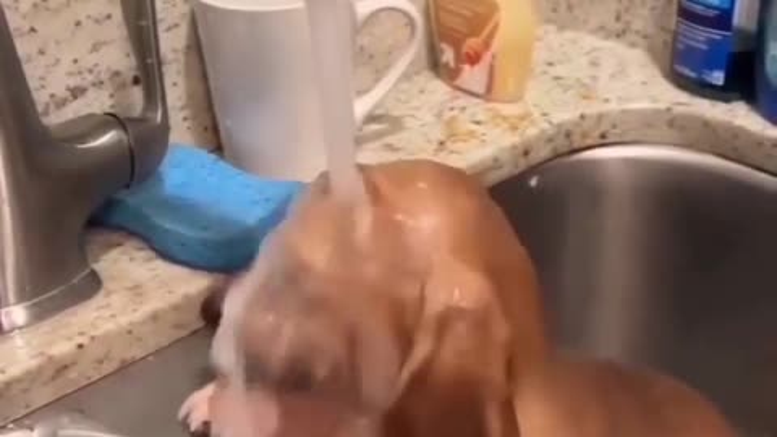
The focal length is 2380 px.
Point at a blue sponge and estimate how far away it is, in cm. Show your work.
Pixel: (199, 211)
Opposite edges: (97, 211), (285, 211)
Size in pixels = 285 − 97 = 188 px
True size ≈ 11.3 cm
Distance = focal length × true size / size in pixels = 2380 × 11.3 / 188 = 143.1 cm
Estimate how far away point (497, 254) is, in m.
1.178
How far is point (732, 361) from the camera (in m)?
1.567
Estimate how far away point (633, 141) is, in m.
1.589
